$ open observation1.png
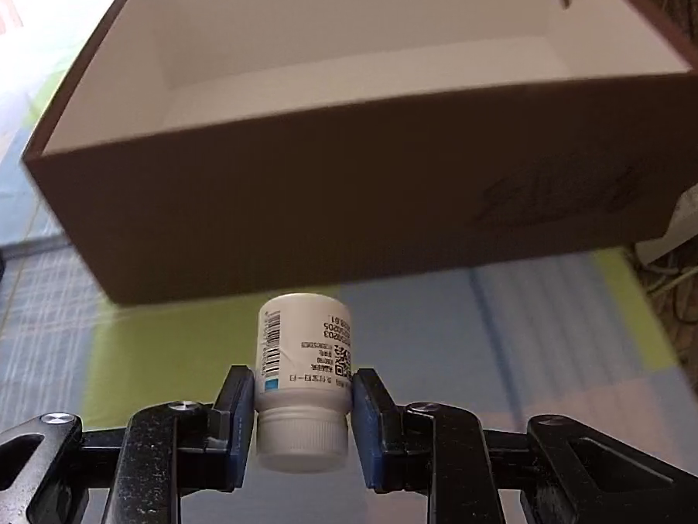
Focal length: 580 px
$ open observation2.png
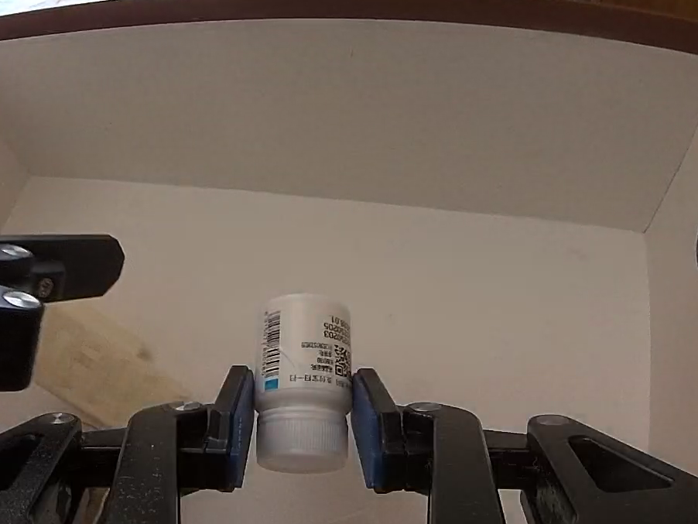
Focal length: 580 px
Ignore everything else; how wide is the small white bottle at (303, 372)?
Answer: Approximately 2.2 centimeters
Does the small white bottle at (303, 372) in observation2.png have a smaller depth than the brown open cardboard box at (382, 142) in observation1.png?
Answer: Yes
